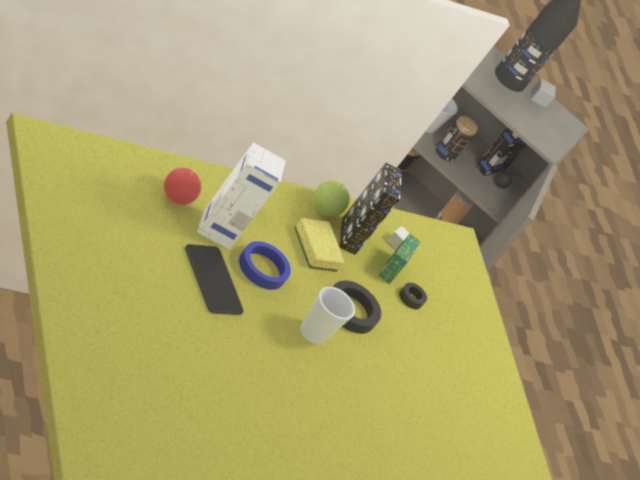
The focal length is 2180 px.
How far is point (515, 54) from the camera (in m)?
5.294
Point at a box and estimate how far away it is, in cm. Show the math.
Location: (399, 258)
Edges: (384, 279), (415, 237)
Size in pixels = sqrt((415 - 384)^2 + (279 - 237)^2) = 52 px
Actual size: about 10.6 cm
Distance from the camera = focal length * actual size / size in pixels = 2180 * 10.6 / 52 = 444.4 cm
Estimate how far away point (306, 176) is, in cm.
490.0
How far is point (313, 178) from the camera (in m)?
4.910
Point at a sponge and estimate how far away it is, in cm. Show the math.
Location: (319, 245)
Edges: (309, 219), (328, 270)
Size in pixels = sqrt((328 - 309)^2 + (270 - 219)^2) = 54 px
Actual size: about 11.0 cm
Distance from the camera = focal length * actual size / size in pixels = 2180 * 11.0 / 54 = 444.1 cm
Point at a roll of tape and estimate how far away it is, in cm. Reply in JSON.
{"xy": [365, 302], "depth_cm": 422.5}
